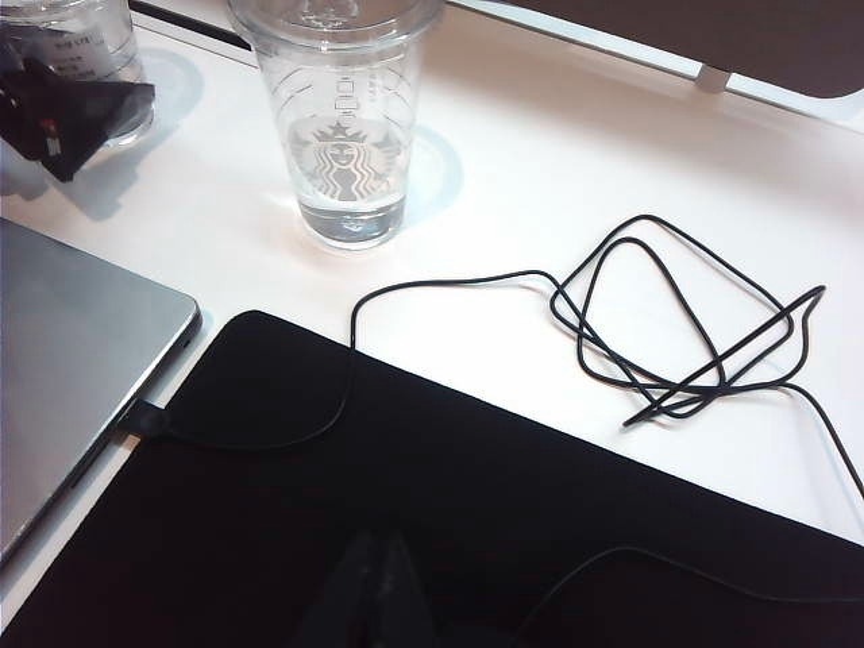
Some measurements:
Prompt: how far do the fingers have to go forward to get to the taller cup at [338, 60]
(Unit: centimeters)
Response: about 21.6 centimeters

Prompt: how far do the fingers have to go forward to get to the laptop
(Unit: centimeters)
Response: about 19.8 centimeters

Prompt: I'm trying to aim at the taller cup at [338, 60] — tell me the sideways and up/down shift. (Unit: centimeters)
Response: 3.8 centimeters left, 4.0 centimeters up

Prompt: Does the laptop appear on the left or right relative to the tool tip?
Response: left

